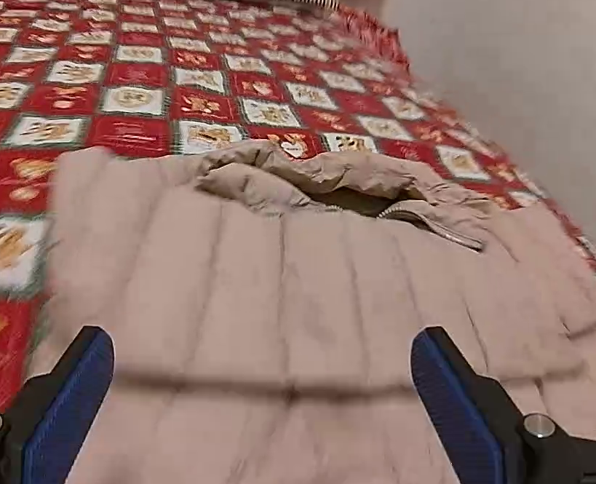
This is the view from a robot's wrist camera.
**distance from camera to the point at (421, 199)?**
0.421 metres.

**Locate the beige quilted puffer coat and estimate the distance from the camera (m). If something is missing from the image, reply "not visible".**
(314, 292), 0.288 metres

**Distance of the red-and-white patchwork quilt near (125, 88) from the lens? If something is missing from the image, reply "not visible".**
0.542 metres.

